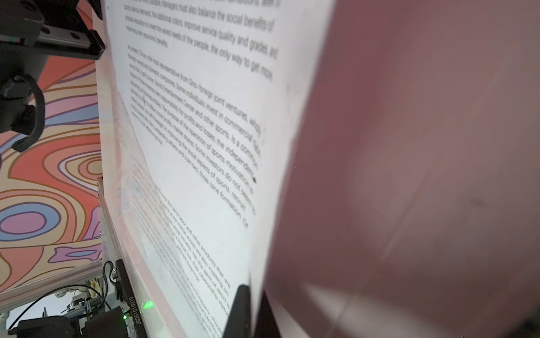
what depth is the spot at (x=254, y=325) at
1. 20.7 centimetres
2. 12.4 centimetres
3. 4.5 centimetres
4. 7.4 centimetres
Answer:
4
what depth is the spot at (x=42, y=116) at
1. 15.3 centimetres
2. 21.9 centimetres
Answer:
1
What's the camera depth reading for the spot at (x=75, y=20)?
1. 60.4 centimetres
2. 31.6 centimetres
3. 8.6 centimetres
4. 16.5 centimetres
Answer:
4
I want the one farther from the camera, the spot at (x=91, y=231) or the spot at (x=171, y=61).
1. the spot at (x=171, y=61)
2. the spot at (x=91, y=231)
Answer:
2
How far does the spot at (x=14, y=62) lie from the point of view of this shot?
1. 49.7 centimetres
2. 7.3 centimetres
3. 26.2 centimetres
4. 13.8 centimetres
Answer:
4
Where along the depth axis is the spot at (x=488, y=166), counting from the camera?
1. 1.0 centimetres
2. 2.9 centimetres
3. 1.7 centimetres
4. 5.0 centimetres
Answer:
4
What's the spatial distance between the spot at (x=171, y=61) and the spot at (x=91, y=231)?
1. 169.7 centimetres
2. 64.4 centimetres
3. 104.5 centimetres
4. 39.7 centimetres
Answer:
2
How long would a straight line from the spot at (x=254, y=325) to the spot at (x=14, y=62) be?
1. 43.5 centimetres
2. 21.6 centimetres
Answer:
2
